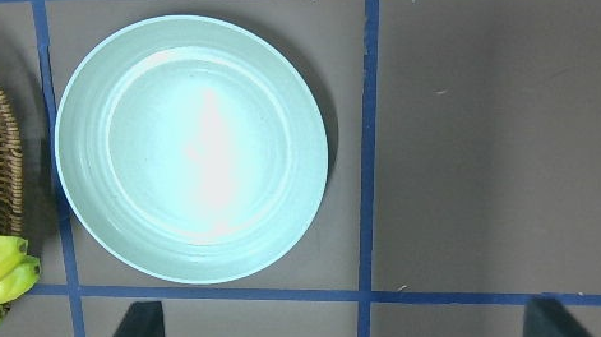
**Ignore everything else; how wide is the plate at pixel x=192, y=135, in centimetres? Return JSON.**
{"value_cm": 19.6}

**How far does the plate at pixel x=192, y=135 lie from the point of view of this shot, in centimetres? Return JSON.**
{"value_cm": 44.2}

